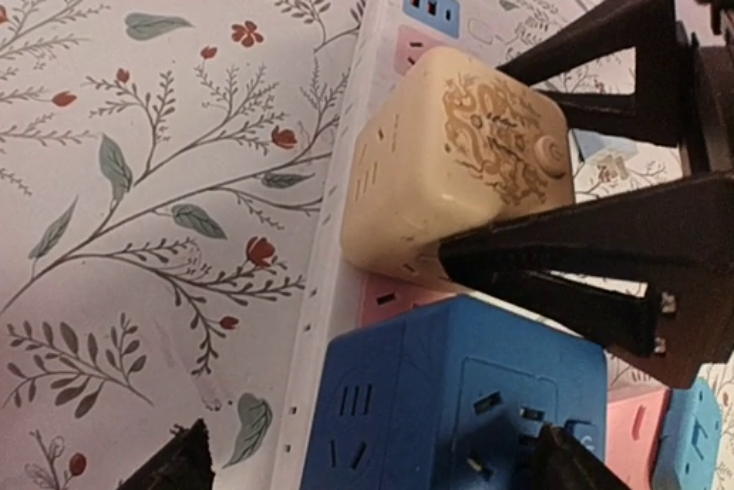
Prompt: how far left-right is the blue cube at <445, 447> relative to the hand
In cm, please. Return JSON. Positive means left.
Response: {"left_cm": -1.4}

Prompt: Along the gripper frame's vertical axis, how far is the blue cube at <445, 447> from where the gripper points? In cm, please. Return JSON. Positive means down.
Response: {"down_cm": -1.0}

